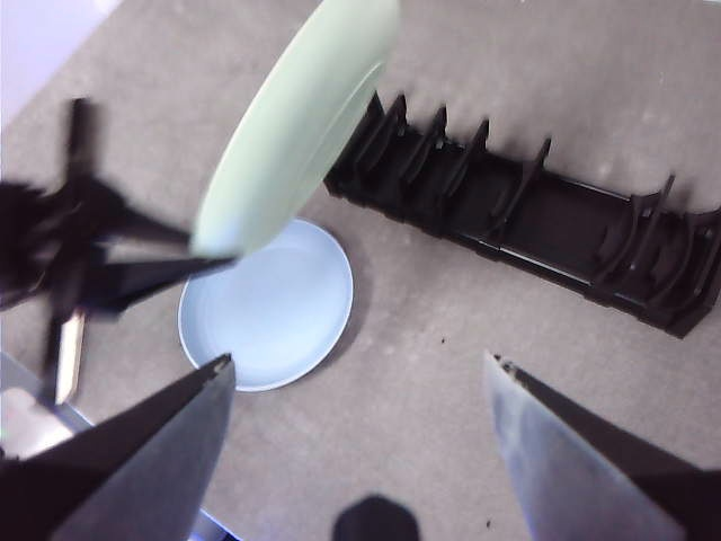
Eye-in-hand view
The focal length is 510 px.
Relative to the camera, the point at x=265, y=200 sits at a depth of 0.318 meters.
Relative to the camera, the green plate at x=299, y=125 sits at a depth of 0.301 meters.
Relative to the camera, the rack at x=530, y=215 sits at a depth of 0.543 meters.
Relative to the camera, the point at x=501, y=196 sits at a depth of 0.556 meters.
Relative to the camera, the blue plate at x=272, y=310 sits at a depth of 0.567 meters.
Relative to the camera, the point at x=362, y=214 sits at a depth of 0.597 meters.
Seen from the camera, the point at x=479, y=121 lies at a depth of 0.616 meters.
